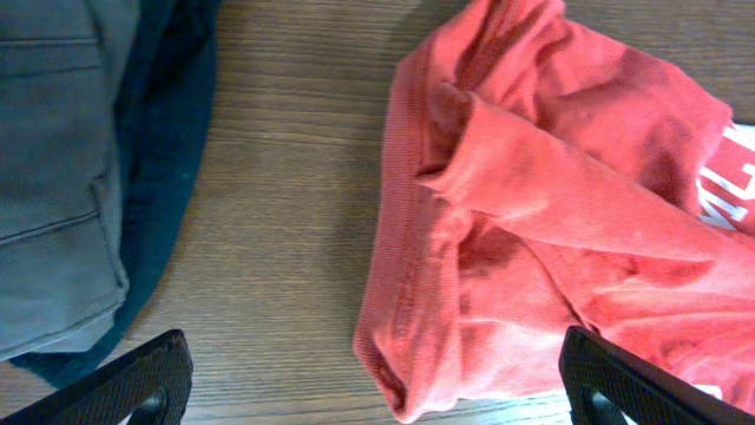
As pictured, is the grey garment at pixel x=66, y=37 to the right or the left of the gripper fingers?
left
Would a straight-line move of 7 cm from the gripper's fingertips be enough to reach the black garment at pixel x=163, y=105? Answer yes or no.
no
